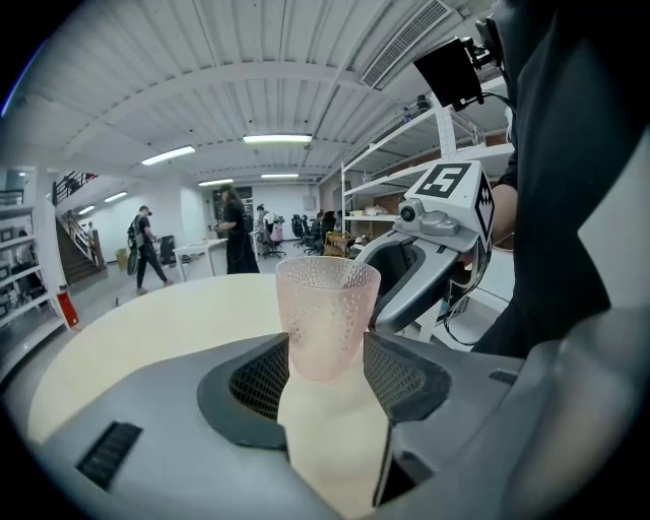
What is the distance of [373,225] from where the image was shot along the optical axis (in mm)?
3089

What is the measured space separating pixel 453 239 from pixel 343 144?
458.2cm

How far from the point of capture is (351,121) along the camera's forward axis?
8.241ft

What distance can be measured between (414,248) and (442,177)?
8.8 cm

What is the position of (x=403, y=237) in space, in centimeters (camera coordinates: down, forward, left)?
(-2.7, 17.1, -9.1)

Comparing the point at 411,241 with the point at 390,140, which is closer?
the point at 411,241

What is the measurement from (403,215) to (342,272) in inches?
4.07

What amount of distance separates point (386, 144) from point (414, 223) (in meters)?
1.909

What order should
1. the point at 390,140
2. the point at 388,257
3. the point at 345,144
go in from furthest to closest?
1. the point at 345,144
2. the point at 390,140
3. the point at 388,257

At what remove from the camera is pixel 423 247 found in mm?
140

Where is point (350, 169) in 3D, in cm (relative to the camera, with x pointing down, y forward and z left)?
(-165.2, 253.5, -43.7)

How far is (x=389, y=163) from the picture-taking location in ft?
7.127

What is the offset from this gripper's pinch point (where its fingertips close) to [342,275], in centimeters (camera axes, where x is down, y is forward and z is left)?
(-4.0, 1.9, -0.6)

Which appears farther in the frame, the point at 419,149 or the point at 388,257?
the point at 419,149

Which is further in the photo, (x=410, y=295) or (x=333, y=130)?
(x=333, y=130)

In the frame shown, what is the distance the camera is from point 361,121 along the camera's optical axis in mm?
2482

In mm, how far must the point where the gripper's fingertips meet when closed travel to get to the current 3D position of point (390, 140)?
1910

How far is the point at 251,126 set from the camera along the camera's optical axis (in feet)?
8.264

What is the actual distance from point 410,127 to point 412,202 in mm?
1494

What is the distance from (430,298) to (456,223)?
74 millimetres

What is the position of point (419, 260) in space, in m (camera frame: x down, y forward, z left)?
(0.001, 0.130, -0.086)

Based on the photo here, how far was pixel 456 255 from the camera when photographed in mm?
110

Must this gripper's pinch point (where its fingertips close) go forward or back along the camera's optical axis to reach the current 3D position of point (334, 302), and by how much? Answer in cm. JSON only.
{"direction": "back", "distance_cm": 2.3}

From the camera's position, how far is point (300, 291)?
8.9cm

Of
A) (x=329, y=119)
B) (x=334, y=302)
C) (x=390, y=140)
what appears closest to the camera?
(x=334, y=302)

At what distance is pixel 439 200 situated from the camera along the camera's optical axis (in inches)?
4.95
